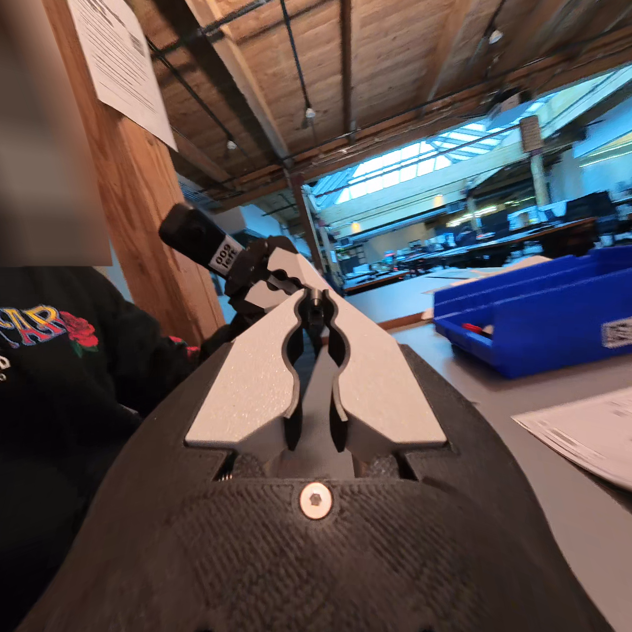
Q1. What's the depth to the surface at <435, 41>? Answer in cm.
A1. 340 cm

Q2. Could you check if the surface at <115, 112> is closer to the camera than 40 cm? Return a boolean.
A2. False

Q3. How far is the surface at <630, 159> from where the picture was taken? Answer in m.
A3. 4.65 m

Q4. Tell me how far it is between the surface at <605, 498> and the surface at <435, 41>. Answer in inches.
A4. 199 in

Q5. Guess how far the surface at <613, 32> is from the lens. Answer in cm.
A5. 383 cm

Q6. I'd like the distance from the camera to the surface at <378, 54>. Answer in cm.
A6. 336 cm

